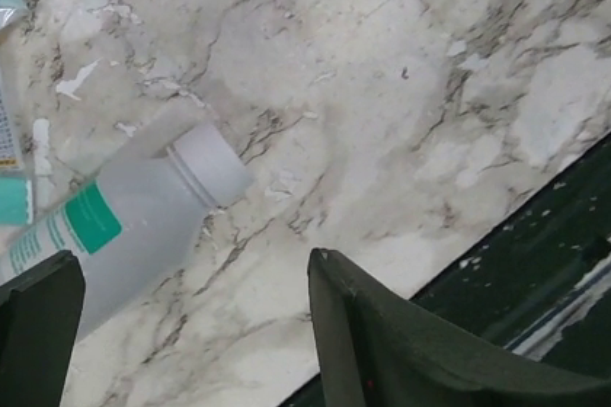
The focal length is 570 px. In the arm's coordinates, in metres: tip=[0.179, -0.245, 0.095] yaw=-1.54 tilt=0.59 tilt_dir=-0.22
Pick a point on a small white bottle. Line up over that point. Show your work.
Small white bottle: at (131, 226)
Going straight down, the gripper lands at: (177, 206)
Offset right in the image ≈ -0.015 m
Offset up in the image ≈ -0.006 m
Image right, in the arm's axes = (cos(yaw), sin(yaw)) = (cos(-1.54), sin(-1.54)) = (0.031, -1.000)
Image up, in the arm's axes = (-sin(yaw), cos(yaw)) = (1.000, 0.031)
Move = offset right * image right + offset up * image up = -0.015 * (0.031, -1.000) + (-0.006) * (1.000, 0.031) = (-0.006, 0.015) m
Goal = tip + move = (0.179, -0.245) + (-0.006, 0.015) = (0.173, -0.230) m
Distance to move = sqrt((-0.006)^2 + 0.015^2) = 0.016 m
Lined up before the move (within 0.02 m)? 0.016 < 0.02, so yes
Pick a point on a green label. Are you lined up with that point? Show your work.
Green label: at (95, 226)
Going straight down, the gripper lands at: (177, 206)
Offset right in the image ≈ -0.027 m
Offset up in the image ≈ -0.005 m
Image right, in the arm's axes = (cos(yaw), sin(yaw)) = (cos(-1.54), sin(-1.54)) = (0.031, -1.000)
Image up, in the arm's axes = (-sin(yaw), cos(yaw)) = (1.000, 0.031)
Move = offset right * image right + offset up * image up = -0.027 * (0.031, -1.000) + (-0.005) * (1.000, 0.031) = (-0.006, 0.027) m
Goal = tip + move = (0.179, -0.245) + (-0.006, 0.027) = (0.173, -0.218) m
Distance to move = sqrt((-0.006)^2 + 0.027^2) = 0.028 m
Lined up (within 0.02 m)? 0.028 >= 0.02, so no
